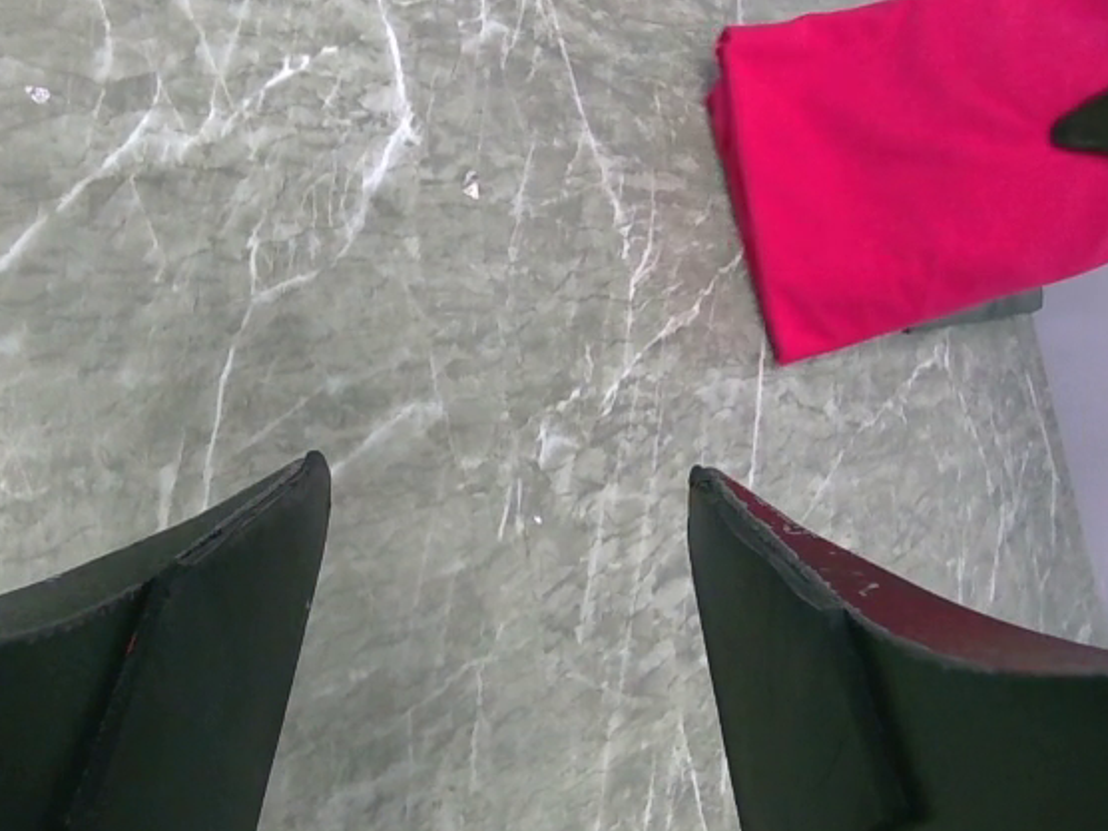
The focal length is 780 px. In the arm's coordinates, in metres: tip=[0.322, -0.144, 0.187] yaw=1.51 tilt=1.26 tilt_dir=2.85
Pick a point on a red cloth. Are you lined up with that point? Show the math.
Red cloth: at (905, 194)
Spot straight below the gripper: (248, 547)
Offset right in the image: about 0.317 m
Offset up in the image: about 0.216 m
Image right, in the arm's axes = (cos(yaw), sin(yaw)) = (cos(1.51), sin(1.51)) = (0.061, 0.998)
Image up, in the arm's axes = (-sin(yaw), cos(yaw)) = (-0.998, 0.061)
Move = offset right * image right + offset up * image up = 0.317 * (0.061, 0.998) + 0.216 * (-0.998, 0.061) = (-0.196, 0.330) m
Goal = tip + move = (0.322, -0.144) + (-0.196, 0.330) = (0.126, 0.186) m
Length of the move = sqrt((-0.196)^2 + 0.330^2) = 0.384 m
Lined up (within 0.02 m)? 0.384 >= 0.02, so no
